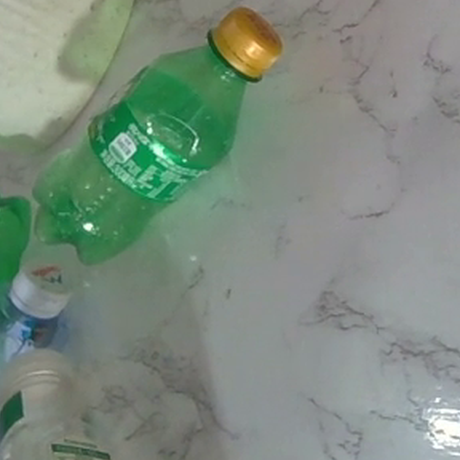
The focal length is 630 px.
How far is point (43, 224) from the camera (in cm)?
32.7
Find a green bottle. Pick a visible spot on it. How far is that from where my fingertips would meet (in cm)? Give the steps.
Where the fingertips would meet: pixel (265, 383), depth ≈ 9.3 cm
Green bottle: pixel (171, 126), depth ≈ 28.5 cm
Ahead = object depth - fingertip depth = 28.5 - 9.3 = 19.2 cm
Right of the fingertips ≈ -4.1 cm
Down from the fingertips ≈ -4.2 cm
Total distance = sqrt(ahead^2 + right^2 + down^2) = sqrt(19.2^2 + (-4.1)^2 + (-4.2)^2) = 20.1 cm
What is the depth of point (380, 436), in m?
0.205
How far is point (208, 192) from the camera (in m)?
0.320
